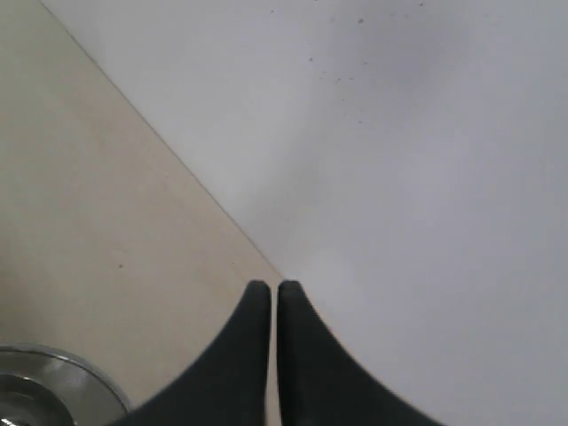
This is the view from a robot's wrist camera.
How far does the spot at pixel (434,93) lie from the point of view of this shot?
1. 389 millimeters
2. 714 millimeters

1

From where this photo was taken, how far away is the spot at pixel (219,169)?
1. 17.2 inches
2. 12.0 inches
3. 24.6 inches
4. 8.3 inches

3

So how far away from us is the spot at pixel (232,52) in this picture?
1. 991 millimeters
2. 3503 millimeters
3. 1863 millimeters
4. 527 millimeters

4

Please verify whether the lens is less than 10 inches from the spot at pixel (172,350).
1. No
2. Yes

1

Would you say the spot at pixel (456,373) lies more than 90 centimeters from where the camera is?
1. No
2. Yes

1

